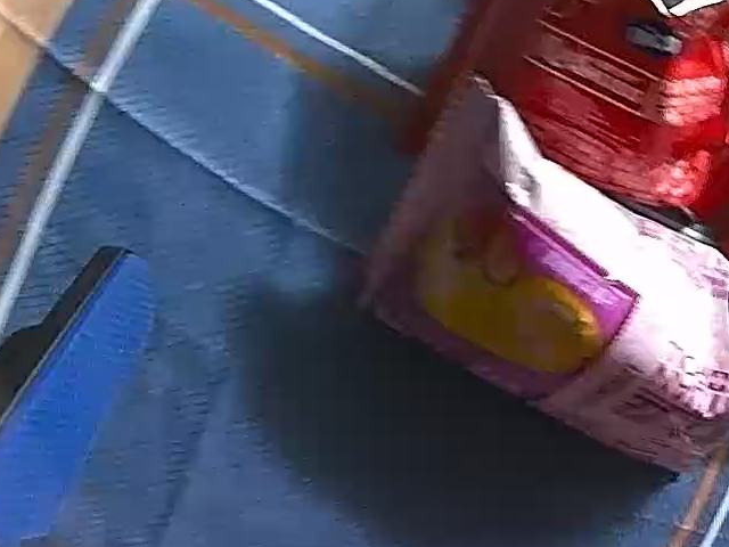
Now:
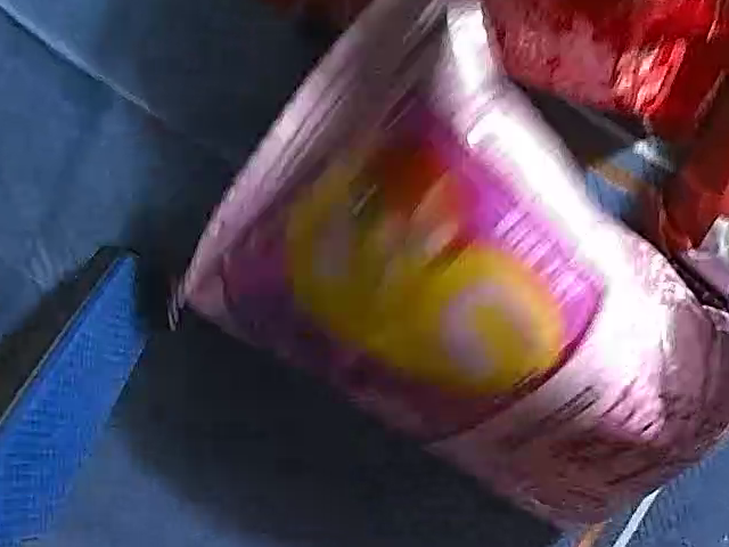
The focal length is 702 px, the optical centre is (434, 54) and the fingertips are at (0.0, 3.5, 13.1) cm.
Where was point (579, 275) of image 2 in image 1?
[612, 289]
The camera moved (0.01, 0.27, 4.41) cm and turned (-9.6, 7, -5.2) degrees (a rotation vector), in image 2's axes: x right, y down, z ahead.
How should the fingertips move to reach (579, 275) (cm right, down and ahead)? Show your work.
In image 1: (612, 289)
Lens distortion: too large to triangulate
Estimated depth ~ 8.7 cm
Right of the camera ~ 1.9 cm
Down from the camera ~ 2.9 cm
Offset = (right, down, depth) - fingertips = (1.9, 2.9, 8.7) - (0.0, 3.5, 13.1) = (1.9, -0.6, -4.4) cm
Is that point where the fingertips would close? maybe
